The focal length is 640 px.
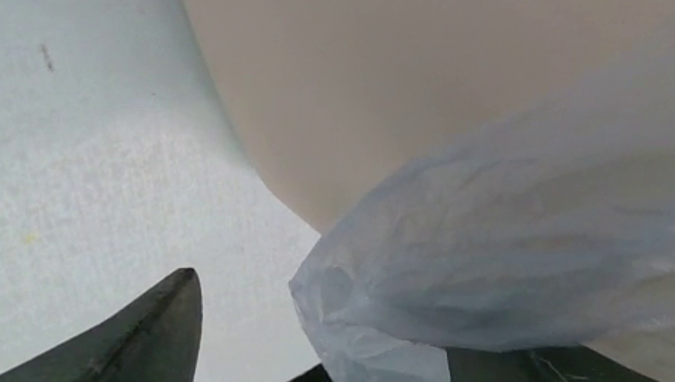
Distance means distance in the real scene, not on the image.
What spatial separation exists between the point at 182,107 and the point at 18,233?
8.4cm

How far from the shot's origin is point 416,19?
0.17m

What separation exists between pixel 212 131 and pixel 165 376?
189mm

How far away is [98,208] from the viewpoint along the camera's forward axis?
269mm

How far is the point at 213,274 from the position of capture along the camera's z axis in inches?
12.90

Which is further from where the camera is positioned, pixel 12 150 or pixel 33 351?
pixel 33 351

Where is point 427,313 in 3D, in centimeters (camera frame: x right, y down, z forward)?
(1.8, 2.4, 12.5)

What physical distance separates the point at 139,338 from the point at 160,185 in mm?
193

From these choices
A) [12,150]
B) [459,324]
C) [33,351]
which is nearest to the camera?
[459,324]

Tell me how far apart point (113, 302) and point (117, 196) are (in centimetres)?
5.5

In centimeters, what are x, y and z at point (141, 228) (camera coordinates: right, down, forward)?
(-8.9, 1.7, 28.7)

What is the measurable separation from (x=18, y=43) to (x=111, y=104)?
1.65 inches

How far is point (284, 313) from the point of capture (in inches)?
14.84

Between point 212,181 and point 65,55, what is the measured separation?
91 mm

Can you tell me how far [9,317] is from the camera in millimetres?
263

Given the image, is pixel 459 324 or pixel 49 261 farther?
pixel 49 261

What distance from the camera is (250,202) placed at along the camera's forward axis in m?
0.32

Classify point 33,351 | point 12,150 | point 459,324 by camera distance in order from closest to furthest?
point 459,324 < point 12,150 < point 33,351

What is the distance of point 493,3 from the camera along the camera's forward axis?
0.499ft

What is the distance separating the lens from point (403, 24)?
0.570 feet

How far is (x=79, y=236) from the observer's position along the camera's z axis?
0.881ft

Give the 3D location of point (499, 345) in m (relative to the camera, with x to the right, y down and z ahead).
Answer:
(0.026, 0.025, 0.104)
